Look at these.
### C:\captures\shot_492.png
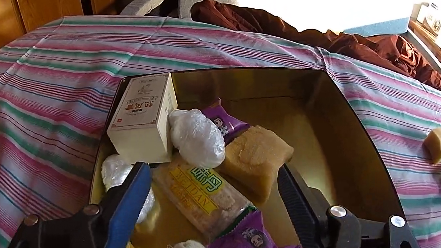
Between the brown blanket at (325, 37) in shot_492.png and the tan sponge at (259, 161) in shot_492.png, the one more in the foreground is the tan sponge.
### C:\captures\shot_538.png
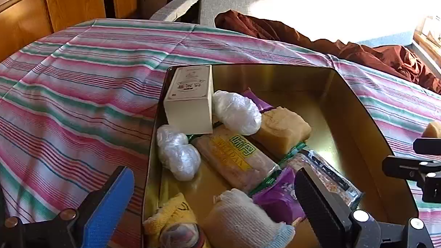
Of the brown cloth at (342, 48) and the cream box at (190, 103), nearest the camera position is the cream box.
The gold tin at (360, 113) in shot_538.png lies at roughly 266 mm from the camera.
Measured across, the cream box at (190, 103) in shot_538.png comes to 54 mm.
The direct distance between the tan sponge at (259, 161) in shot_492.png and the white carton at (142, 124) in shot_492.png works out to 110 mm.
